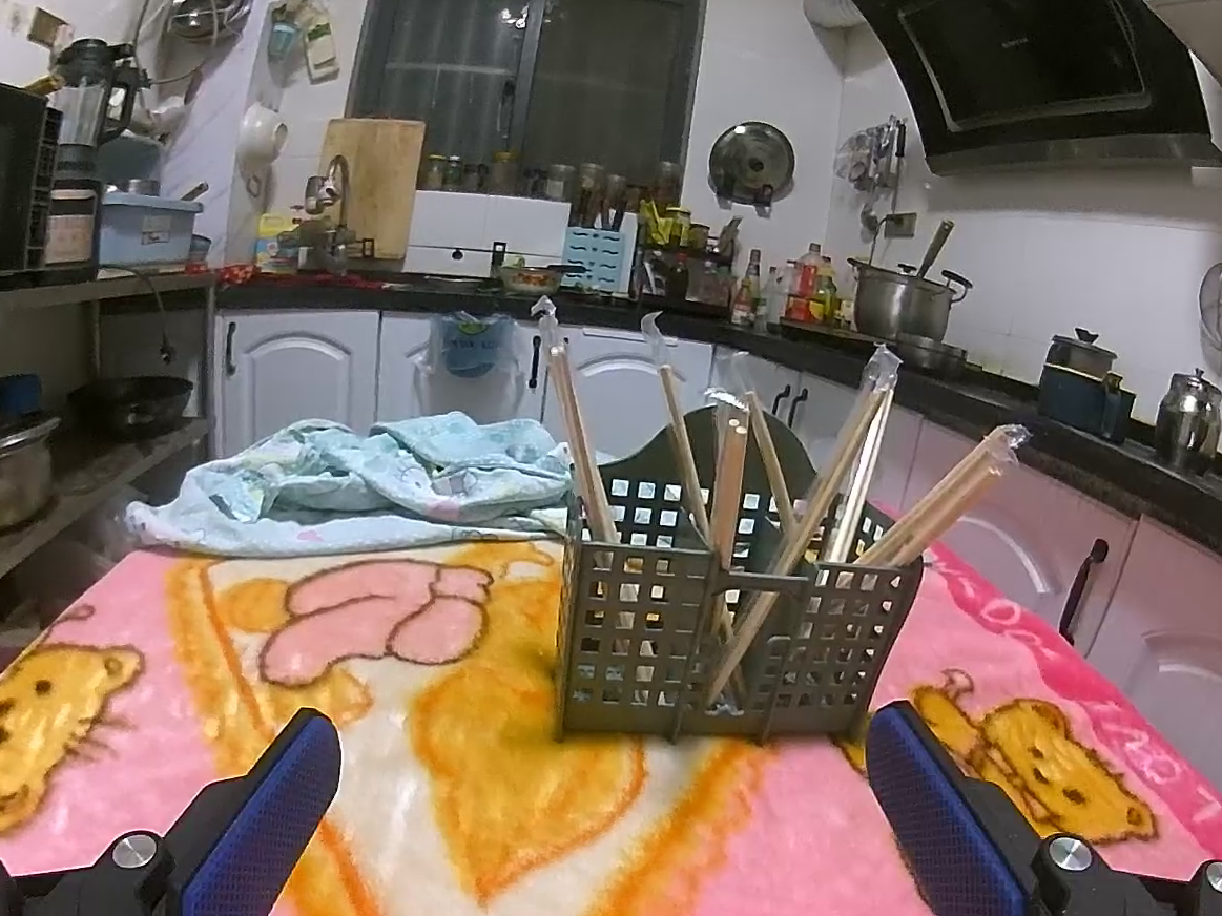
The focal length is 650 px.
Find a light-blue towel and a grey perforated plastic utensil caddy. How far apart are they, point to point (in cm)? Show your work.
Light-blue towel: pixel (439, 478), depth ≈ 57.3 cm
Grey perforated plastic utensil caddy: pixel (638, 601), depth ≈ 29.0 cm
Difference across the image ≈ 18.0 cm
Depth difference = 57.3 − 29.0 = 28.3 cm
Total distance = √(difference across the image² + depth difference²) = √(18.0² + 28.3²) = 33.5 cm
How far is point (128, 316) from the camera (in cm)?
122.8
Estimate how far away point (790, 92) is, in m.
1.779
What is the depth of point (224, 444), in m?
1.418
